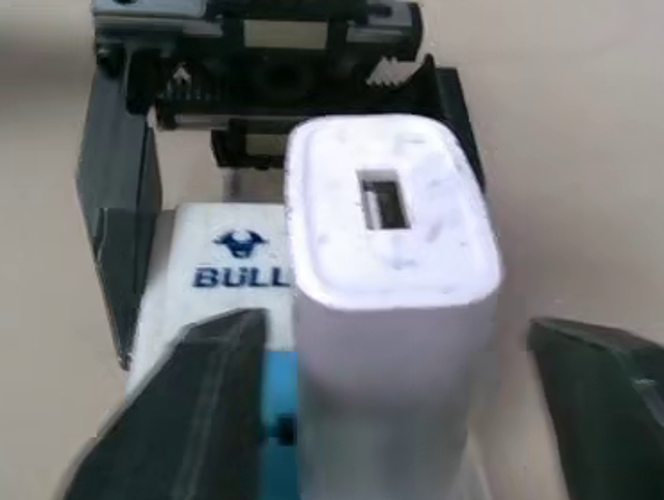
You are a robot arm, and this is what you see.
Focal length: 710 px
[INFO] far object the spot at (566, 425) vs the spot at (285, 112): spot at (285, 112)
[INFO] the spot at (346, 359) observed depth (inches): 3.6
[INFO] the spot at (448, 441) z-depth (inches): 4.0
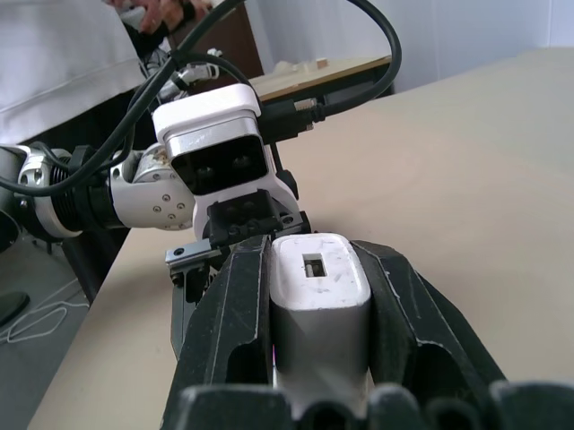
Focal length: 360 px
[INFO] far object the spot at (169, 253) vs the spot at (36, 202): spot at (36, 202)
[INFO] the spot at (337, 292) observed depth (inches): 2.9
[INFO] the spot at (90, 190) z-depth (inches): 10.2
